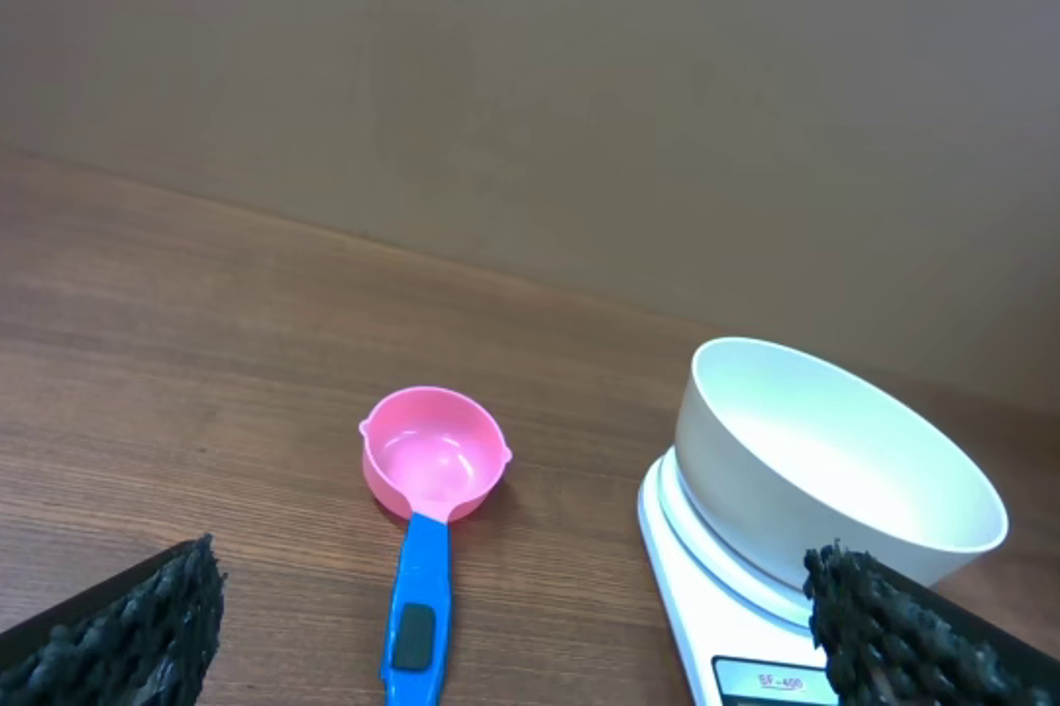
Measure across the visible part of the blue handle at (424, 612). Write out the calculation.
True size ~ 2.4 cm
Edge pixels: (391, 608), (449, 615)
Apparent size = sqrt((449 - 391)**2 + (615 - 608)**2) = 58 px
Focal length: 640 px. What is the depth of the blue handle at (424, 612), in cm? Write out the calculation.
Depth = focal length * true size / apparent size = 640 * 2.4 / 58 = 26.5 cm
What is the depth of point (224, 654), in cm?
23.9
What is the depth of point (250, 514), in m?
0.296
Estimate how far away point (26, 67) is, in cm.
51.1
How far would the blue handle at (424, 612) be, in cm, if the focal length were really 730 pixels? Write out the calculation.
Depth = focal length * true size / apparent size = 730 * 2.4 / 58 = 30.2 cm
